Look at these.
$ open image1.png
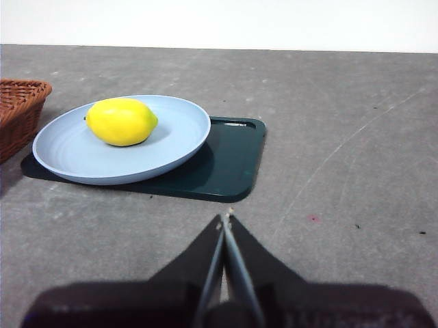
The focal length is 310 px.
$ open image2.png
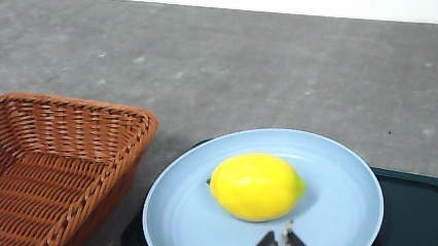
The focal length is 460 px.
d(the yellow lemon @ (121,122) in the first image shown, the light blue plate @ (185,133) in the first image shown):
79 mm
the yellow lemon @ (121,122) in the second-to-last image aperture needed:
64 mm
